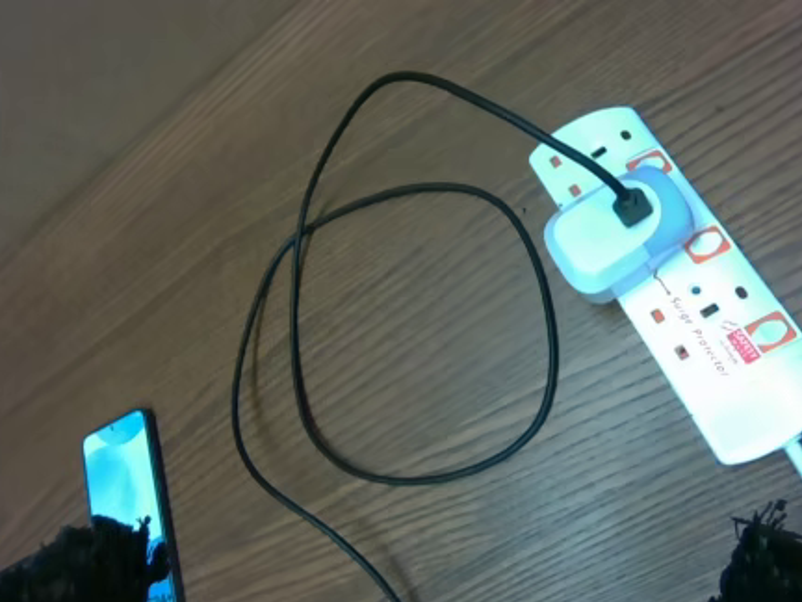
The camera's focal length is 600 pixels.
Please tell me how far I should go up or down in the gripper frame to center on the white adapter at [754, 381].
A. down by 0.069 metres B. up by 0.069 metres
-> A
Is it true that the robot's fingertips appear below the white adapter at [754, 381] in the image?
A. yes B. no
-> A
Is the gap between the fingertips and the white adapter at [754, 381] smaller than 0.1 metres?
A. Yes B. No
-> B
